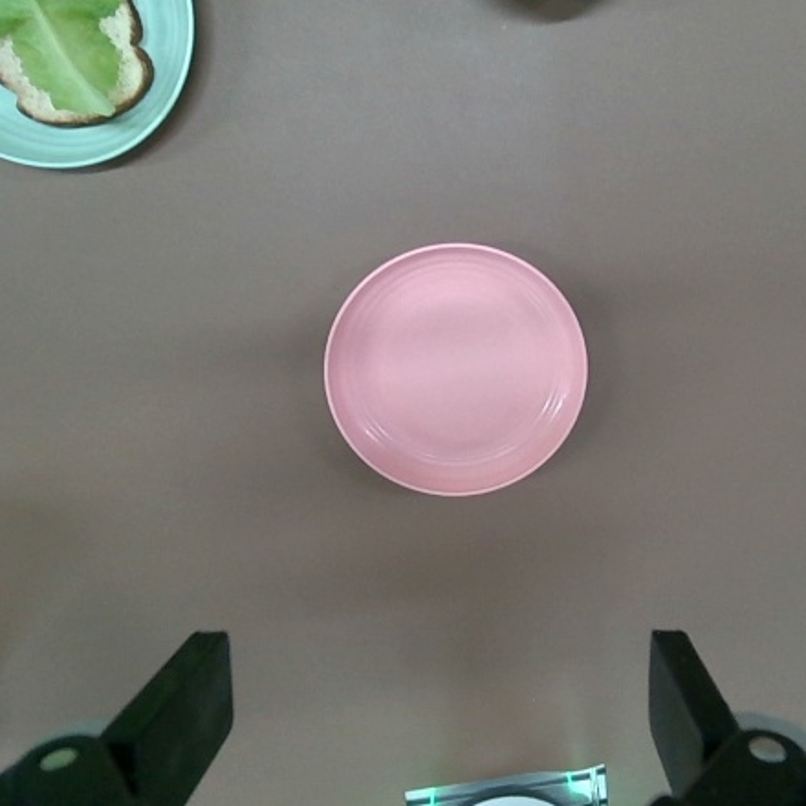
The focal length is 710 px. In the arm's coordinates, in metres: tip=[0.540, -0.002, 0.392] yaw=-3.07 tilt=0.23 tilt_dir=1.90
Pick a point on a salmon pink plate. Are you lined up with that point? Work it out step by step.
Salmon pink plate: pixel (458, 369)
Spot straight below the gripper: (441, 299)
Offset right in the image ≈ 0.012 m
Offset up in the image ≈ -0.055 m
Image right, in the arm's axes = (cos(yaw), sin(yaw)) = (cos(-3.07), sin(-3.07)) = (-0.997, -0.072)
Image up, in the arm's axes = (-sin(yaw), cos(yaw)) = (0.072, -0.997)
Move = offset right * image right + offset up * image up = 0.012 * (-0.997, -0.072) + (-0.055) * (0.072, -0.997) = (-0.016, 0.054) m
Goal = tip + move = (0.540, -0.002) + (-0.016, 0.054) = (0.524, 0.052) m
Length of the move = sqrt((-0.016)^2 + 0.054^2) = 0.056 m
Lined up (within 0.02 m)? 0.056 >= 0.02, so no
